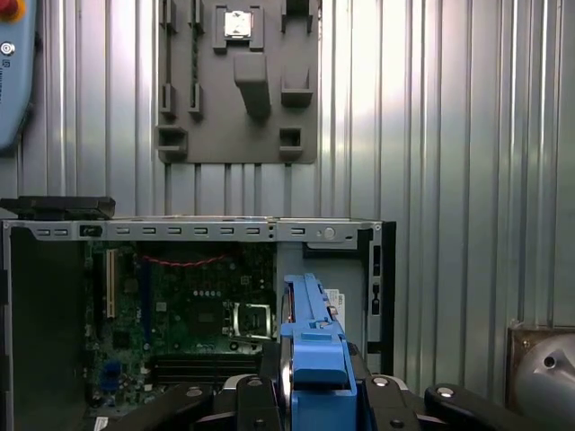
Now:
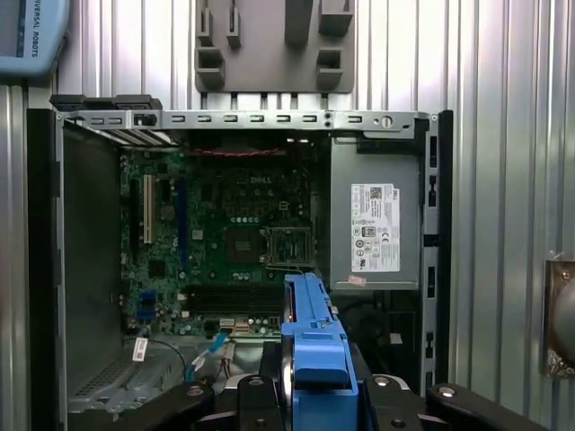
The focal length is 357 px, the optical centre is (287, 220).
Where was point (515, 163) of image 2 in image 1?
[477, 232]
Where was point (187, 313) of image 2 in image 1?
[150, 387]
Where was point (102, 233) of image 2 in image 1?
[63, 313]
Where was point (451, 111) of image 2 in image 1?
[394, 222]
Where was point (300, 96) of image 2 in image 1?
[264, 166]
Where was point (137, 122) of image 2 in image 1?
[83, 233]
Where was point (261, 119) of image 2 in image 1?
[205, 231]
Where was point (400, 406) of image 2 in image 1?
on the gripper
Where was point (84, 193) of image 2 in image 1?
[40, 285]
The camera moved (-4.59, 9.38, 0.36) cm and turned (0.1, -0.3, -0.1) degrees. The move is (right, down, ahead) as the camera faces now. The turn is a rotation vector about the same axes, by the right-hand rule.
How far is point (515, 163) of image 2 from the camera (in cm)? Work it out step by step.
In image 1: (477, 232)
Lens distortion: small
With the camera's turn undone = (477, 232) rotated by (-0.1, 0.3, 0.1) degrees = (479, 233)
Shift in y = 233 − 163 = 70 px
Pixels from centre = 233 − 220 = 13 px
Depth = (focal length × move down − pixels from centre × move ahead) ÷ shift = (357 × 9.38 − 13 × 0.36) ÷ 70 = (3348.66 − 4.68) ÷ 70 = 3343.98 ÷ 70 = 47.8 cm
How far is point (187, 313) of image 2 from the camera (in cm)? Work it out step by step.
In image 1: (150, 387)
Lens distortion: small
With the camera's turn undone = (150, 387) rotated by (-0.1, 0.3, 0.1) degrees = (152, 387)
Shift in y = 387 − 313 = 74 px
Pixels from centre = 387 − 220 = 167 px
Depth = (focal length × move down − pixels from centre × move ahead) ÷ shift = (357 × 9.38 − 167 × 0.36) ÷ 74 = (3348.66 − 60.12) ÷ 74 = 3288.54 ÷ 74 = 44.4 cm
